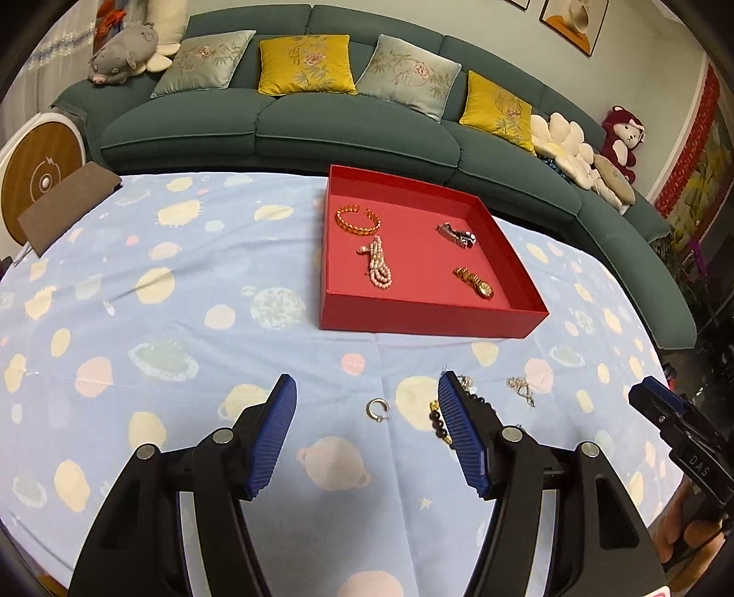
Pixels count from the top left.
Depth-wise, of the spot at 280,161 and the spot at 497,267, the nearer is the spot at 497,267.
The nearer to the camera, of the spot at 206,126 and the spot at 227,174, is the spot at 227,174.
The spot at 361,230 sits 34.1cm from the camera.
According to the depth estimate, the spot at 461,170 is 89.1cm from the camera.
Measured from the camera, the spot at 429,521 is 16.3cm away.
